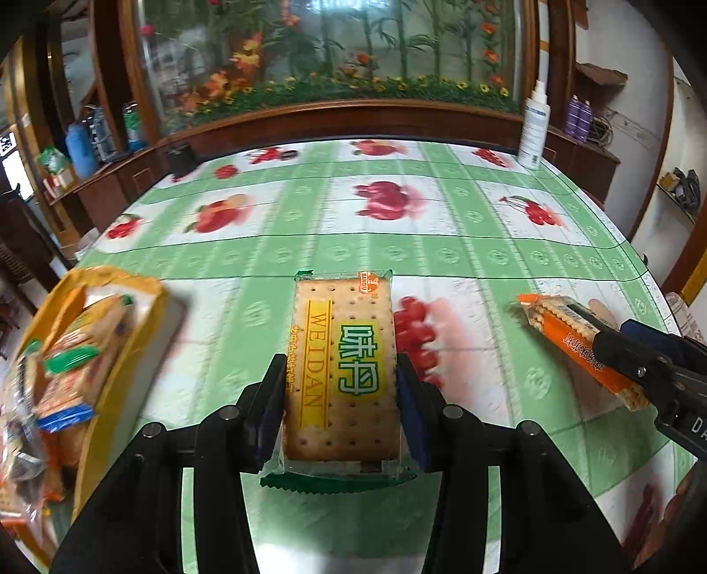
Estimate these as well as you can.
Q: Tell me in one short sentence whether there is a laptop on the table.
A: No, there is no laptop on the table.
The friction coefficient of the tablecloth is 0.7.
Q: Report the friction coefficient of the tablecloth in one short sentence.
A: The friction coefficient of the tablecloth is 0.7.
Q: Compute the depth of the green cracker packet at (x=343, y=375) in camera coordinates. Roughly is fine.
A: Close to 105 mm.
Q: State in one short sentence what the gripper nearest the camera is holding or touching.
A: The gripper is holding a wrapped pack of crackers.
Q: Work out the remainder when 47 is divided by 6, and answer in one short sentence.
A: The remainder is 5.
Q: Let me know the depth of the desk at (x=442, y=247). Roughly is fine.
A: About 236 mm from the camera.
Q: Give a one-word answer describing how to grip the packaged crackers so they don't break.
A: Gently
